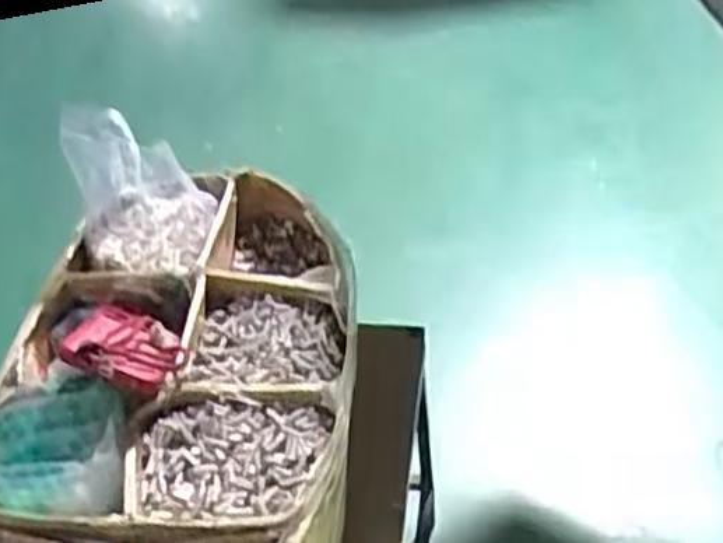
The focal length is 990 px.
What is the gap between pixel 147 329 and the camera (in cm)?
83.2

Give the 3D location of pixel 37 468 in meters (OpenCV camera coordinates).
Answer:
(-0.238, 0.144, 0.726)

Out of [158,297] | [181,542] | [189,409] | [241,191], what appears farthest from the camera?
[241,191]

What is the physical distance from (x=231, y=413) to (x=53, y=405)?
137 mm

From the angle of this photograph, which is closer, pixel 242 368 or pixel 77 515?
pixel 77 515

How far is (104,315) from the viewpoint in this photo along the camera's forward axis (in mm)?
857

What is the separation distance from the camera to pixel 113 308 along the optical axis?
0.87m

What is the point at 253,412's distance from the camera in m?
0.79

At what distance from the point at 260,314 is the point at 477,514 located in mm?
499

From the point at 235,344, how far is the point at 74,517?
197 millimetres

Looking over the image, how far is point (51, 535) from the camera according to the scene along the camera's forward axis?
734 millimetres

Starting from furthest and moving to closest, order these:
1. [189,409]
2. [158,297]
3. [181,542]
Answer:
[158,297], [189,409], [181,542]

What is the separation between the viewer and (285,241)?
3.309ft

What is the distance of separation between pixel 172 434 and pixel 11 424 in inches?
4.86

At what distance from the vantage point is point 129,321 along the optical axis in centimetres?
84.5

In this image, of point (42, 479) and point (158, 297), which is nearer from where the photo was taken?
point (42, 479)

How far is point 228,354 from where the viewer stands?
0.84 m

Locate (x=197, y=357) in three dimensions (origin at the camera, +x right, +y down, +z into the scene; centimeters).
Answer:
(-14.0, 7.3, 84.5)

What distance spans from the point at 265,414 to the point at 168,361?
93 millimetres

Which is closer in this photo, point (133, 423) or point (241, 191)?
point (133, 423)

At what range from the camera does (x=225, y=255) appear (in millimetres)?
955

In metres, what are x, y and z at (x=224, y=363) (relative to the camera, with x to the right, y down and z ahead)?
(-0.115, 0.077, 0.833)

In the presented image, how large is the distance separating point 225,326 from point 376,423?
29.6cm
